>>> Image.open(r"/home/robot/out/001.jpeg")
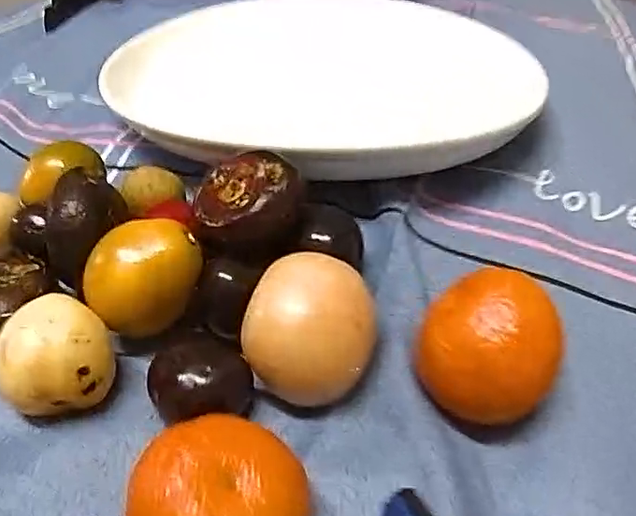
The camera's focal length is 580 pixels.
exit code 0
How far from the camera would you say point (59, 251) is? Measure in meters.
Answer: about 0.195 m
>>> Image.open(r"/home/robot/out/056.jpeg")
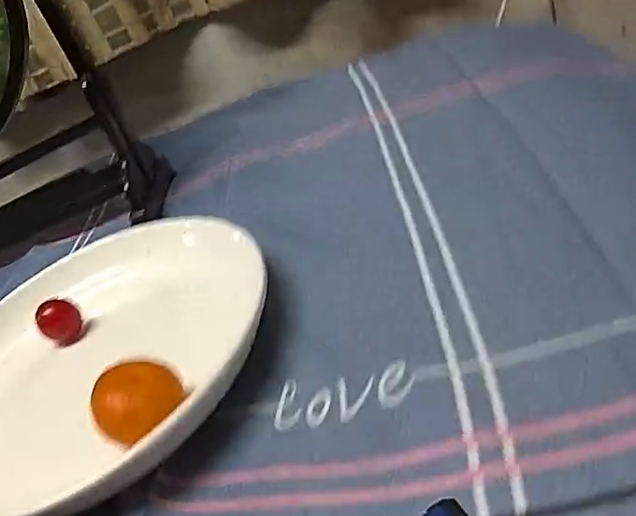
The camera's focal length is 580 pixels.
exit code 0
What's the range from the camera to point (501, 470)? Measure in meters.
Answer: about 0.188 m
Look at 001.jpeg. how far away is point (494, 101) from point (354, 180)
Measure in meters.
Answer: about 0.115 m
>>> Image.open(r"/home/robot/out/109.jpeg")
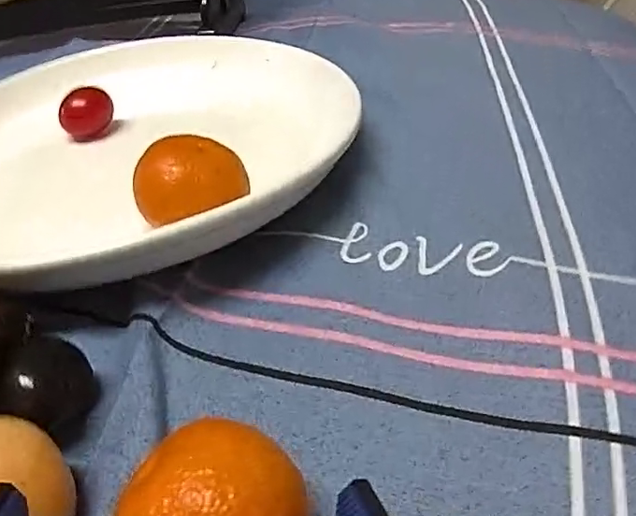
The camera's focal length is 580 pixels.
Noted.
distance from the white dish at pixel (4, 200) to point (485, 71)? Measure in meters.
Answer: about 0.305 m
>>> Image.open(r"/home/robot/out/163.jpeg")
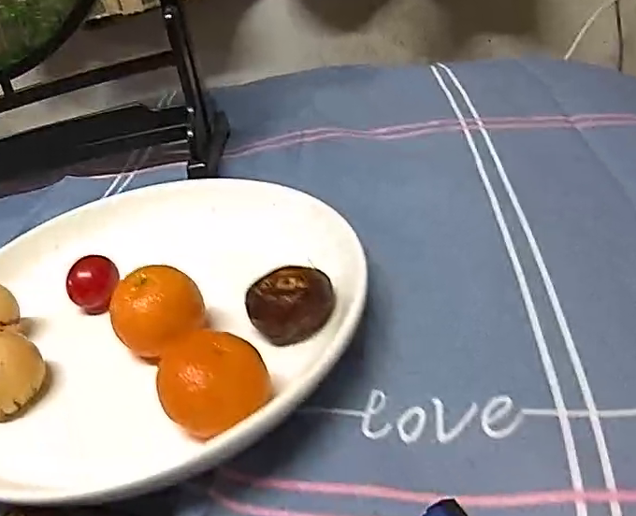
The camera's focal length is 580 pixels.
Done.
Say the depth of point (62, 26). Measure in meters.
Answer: about 0.434 m
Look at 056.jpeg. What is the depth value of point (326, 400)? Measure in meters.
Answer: about 0.249 m
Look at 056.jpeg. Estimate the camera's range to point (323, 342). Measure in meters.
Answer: about 0.281 m
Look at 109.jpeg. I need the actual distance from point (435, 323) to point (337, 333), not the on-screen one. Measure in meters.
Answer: about 0.034 m
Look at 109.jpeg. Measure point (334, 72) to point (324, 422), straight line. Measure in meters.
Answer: about 0.203 m
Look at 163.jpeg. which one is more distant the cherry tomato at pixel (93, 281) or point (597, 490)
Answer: the cherry tomato at pixel (93, 281)
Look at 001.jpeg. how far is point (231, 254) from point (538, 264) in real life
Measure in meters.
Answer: about 0.125 m
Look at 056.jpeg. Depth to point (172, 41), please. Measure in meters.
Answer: about 1.068 m
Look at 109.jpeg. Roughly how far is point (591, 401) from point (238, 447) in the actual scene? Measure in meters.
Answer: about 0.113 m
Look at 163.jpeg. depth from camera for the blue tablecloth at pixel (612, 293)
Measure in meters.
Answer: about 0.263 m
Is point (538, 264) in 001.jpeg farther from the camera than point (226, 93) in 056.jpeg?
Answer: no
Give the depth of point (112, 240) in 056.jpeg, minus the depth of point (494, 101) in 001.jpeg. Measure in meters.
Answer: 0.091 m
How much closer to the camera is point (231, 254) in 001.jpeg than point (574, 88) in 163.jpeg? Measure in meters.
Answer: 0.304 m
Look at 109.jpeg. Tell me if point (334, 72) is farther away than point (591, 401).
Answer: yes
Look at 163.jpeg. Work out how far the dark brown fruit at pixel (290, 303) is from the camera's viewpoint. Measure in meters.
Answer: about 0.260 m
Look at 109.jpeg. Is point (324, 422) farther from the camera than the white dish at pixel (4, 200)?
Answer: no
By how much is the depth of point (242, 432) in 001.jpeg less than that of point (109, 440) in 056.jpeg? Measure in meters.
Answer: 0.109 m
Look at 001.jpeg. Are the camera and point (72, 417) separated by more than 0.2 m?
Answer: no
